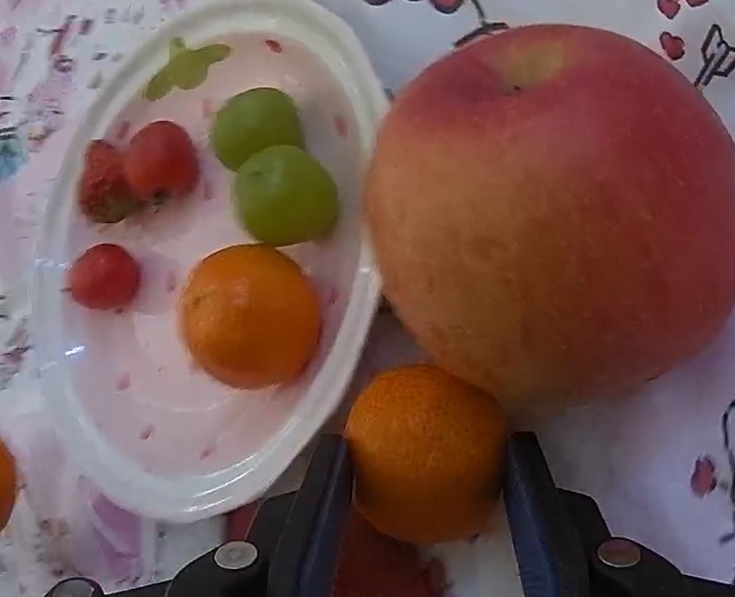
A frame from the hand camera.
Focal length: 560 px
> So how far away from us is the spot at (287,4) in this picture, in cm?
about 17.6 cm
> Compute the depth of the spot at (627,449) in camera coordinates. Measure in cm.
about 11.4 cm
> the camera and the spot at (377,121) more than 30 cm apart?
no
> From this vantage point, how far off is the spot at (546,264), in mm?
about 83 mm
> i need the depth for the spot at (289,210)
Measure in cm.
about 16.3 cm
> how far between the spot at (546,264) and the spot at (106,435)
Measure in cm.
about 19.5 cm
